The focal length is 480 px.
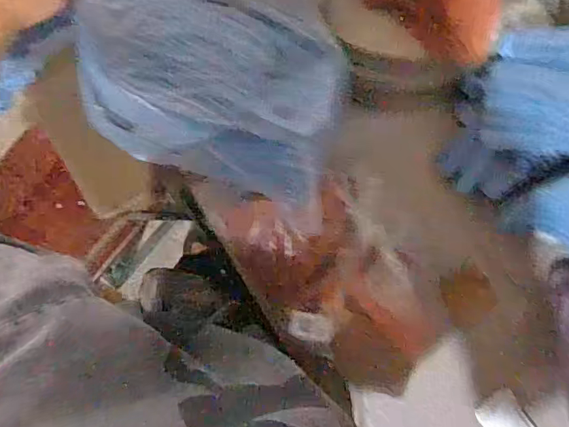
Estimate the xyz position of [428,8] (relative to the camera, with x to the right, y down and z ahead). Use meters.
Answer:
(0.193, -0.272, 0.624)

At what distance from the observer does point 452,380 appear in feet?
2.384

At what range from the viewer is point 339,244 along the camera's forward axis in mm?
616

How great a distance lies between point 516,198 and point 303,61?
0.354 meters

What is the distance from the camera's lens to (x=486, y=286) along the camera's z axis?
714mm

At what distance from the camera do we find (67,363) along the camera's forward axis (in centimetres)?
27.2

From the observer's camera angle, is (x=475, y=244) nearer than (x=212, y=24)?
No

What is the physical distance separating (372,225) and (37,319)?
431 millimetres

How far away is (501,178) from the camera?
66.1 cm

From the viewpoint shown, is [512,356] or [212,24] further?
[512,356]

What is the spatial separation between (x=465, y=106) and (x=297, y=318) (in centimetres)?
37.7

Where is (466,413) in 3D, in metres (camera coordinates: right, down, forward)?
(0.283, 0.308, 0.727)

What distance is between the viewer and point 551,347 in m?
0.667

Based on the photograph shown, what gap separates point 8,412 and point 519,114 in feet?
2.062

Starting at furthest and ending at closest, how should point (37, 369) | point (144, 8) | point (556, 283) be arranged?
point (556, 283), point (144, 8), point (37, 369)

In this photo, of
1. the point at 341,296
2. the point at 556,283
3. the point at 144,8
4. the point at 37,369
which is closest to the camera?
the point at 37,369

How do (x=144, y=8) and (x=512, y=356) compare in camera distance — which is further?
(x=512, y=356)

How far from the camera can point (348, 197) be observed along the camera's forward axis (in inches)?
24.33

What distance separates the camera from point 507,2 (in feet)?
1.991

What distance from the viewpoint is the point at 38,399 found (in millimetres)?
241

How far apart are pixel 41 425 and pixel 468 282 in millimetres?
627

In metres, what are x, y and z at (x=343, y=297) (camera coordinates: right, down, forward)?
(0.078, 0.108, 0.618)

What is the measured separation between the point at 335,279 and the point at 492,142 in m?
0.295
